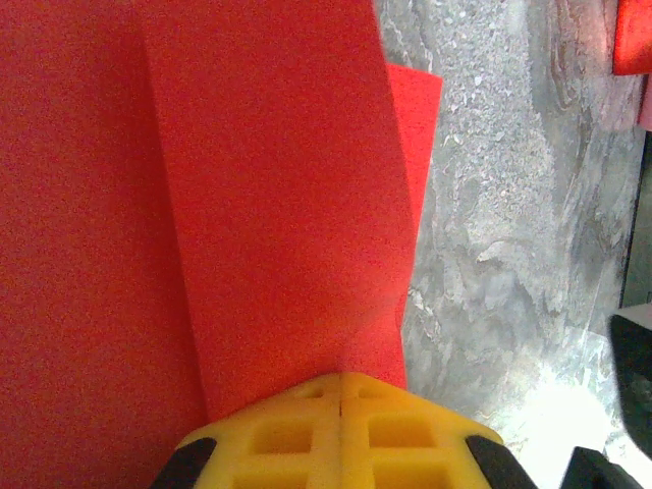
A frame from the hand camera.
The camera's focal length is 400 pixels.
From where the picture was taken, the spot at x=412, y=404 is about 7.3 centimeters away.
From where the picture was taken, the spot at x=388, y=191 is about 8.8 centimeters away.
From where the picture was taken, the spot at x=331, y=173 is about 7.6 centimeters away.
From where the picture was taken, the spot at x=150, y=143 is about 5.5 centimeters away.
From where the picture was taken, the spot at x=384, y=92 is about 7.7 centimeters away.
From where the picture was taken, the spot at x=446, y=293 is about 12.3 centimeters away.
